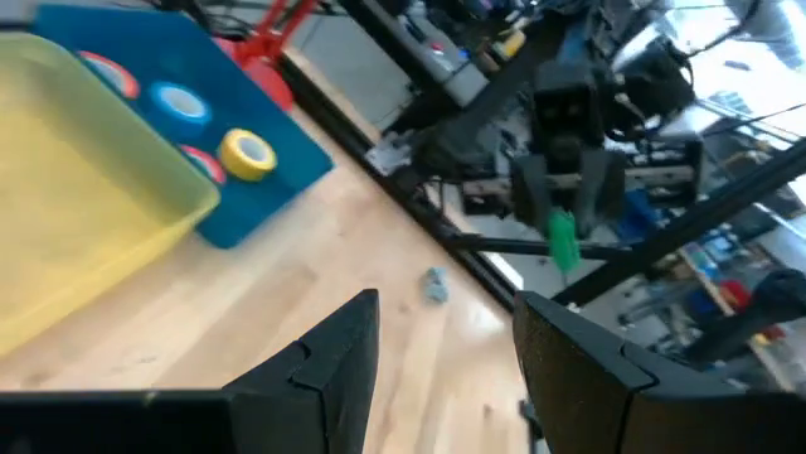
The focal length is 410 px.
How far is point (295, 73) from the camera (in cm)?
71.7
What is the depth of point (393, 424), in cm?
41.8
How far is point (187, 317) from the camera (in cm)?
33.5
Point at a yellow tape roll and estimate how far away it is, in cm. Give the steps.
Location: (247, 153)
Opposite edges: (223, 140), (270, 171)
Size in the image = √((270 - 223)² + (171 - 140)²) = 56 px
Physical size ≈ 6.1 cm
Depth = focal length · physical size / size in the image = 410 · 6.1 / 56 = 44.7 cm
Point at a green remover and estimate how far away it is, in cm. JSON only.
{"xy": [562, 240], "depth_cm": 26.1}
